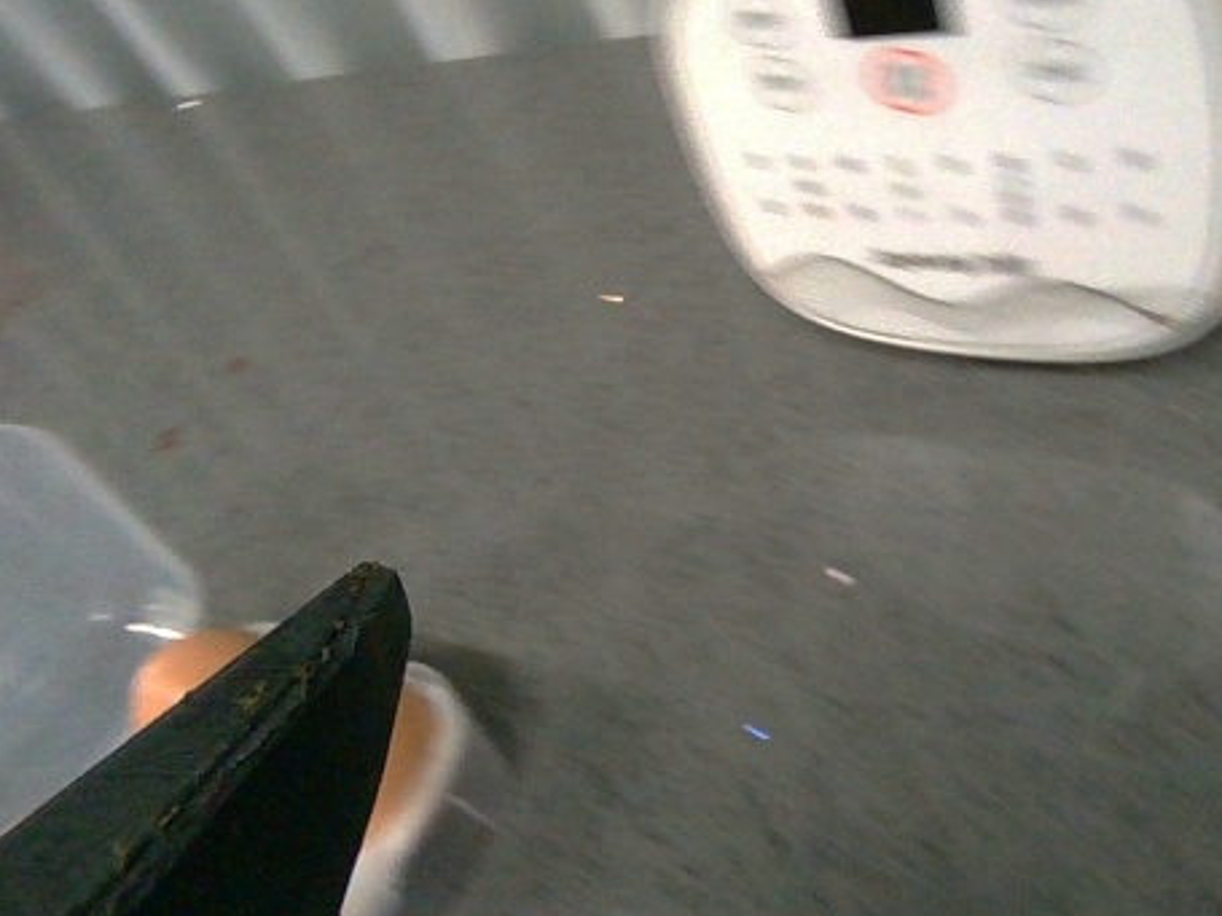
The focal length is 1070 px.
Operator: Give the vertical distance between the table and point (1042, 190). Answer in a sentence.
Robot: It's 3 inches up.
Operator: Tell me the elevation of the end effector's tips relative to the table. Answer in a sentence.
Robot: The tips are 6 inches up.
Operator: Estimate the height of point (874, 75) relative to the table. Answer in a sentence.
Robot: It's 4 inches up.
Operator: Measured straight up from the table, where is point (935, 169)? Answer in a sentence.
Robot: Its height is 3 inches.
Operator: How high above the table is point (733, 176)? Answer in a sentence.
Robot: Its height is 3 inches.
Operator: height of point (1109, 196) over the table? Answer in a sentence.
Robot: It's 3 inches up.
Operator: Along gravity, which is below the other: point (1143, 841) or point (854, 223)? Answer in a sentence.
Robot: It's point (1143, 841).
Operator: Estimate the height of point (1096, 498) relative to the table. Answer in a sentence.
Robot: It's 0 inches up.
